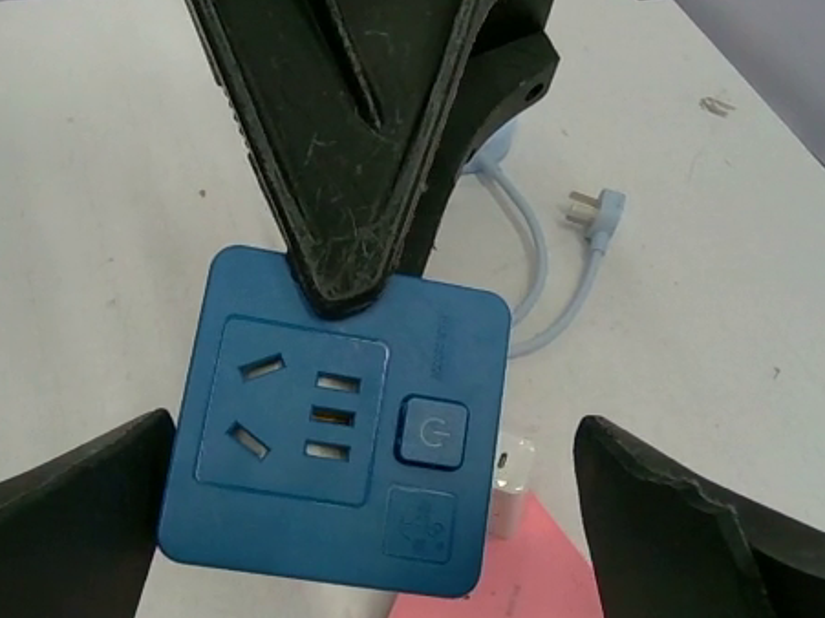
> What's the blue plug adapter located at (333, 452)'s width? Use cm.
About 6 cm across.
